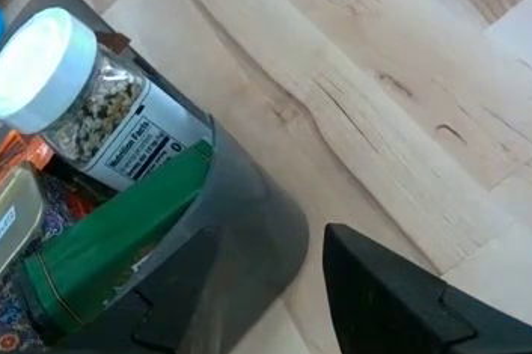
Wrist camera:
Prompt: Left or right: where is the green can at (x=110, y=240) relative to the jaws?
Response: To line up with the green can at (x=110, y=240), the gripper must shift left.

Prompt: What advance is still needed to bring the fingertips level with the green can at (x=110, y=240)? [mm]
Response: The remaining forward travel before the fingers are even with the green can at (x=110, y=240) is 42 mm.

